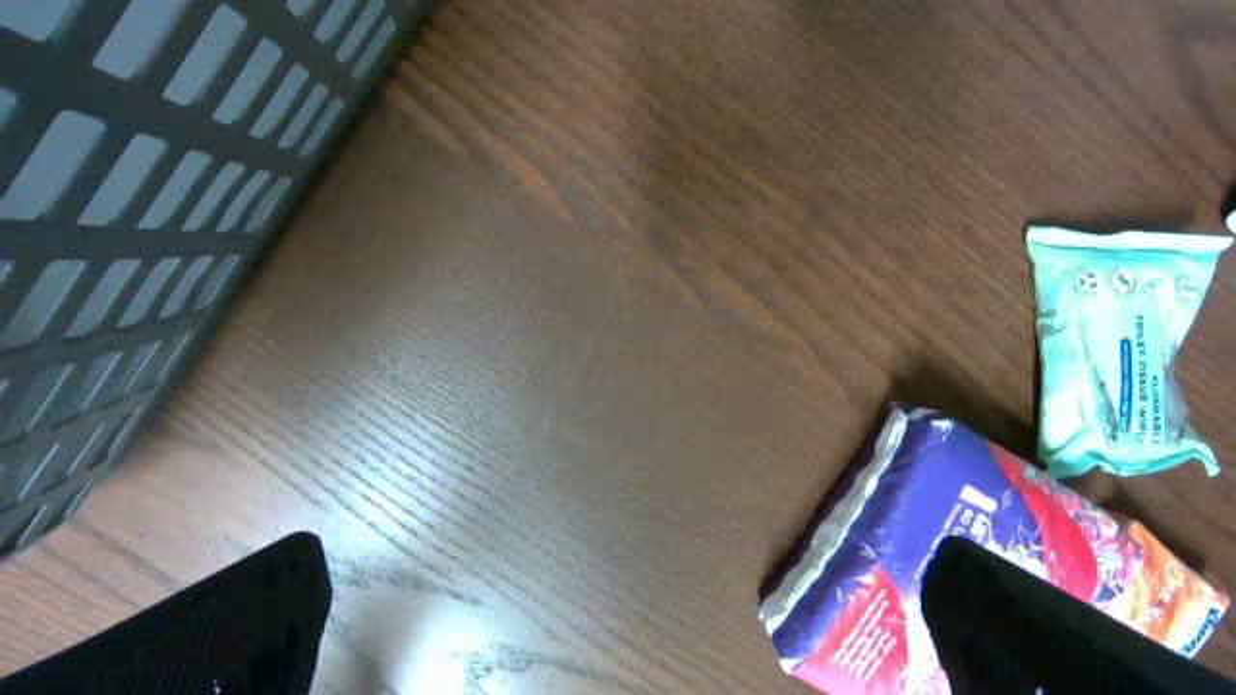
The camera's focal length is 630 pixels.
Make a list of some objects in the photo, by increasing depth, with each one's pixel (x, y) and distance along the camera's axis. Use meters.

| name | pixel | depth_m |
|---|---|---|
| gray plastic basket | [151, 151] | 0.166 |
| purple tissue packet | [844, 616] | 0.270 |
| light blue wipes packet | [1115, 311] | 0.292 |

